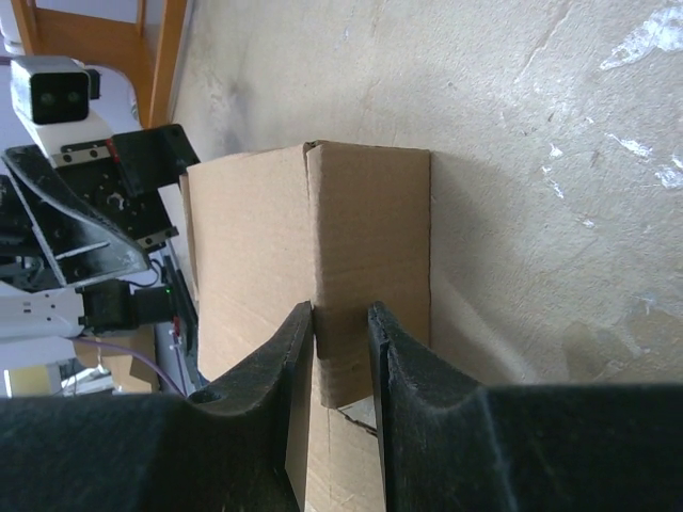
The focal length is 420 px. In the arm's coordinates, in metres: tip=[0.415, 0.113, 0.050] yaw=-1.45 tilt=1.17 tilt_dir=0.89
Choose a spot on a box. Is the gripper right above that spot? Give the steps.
Box: pixel (321, 223)
Going straight down, the gripper lands at: (412, 294)
Gap right in the picture ≈ 0.006 m, ignoring height (the point only appears left of the landing spot because of the viewpoint)
Gap up in the picture ≈ 0.031 m
Picture right, in the arm's axes = (cos(yaw), sin(yaw)) = (cos(-1.45), sin(-1.45)) = (0.121, -0.993)
Picture up, in the arm's axes = (-sin(yaw), cos(yaw)) = (0.993, 0.121)
Move = gap right × picture right + gap up × picture up = 0.006 × (0.121, -0.993) + 0.031 × (0.993, 0.121) = (0.032, -0.002) m
Goal = tip + move = (0.415, 0.113) + (0.032, -0.002) = (0.447, 0.111) m
Length of the move = √(0.032² + (-0.002)²) = 0.032 m
Lined up (within 0.02 m)? 0.032 ≥ 0.02, so no
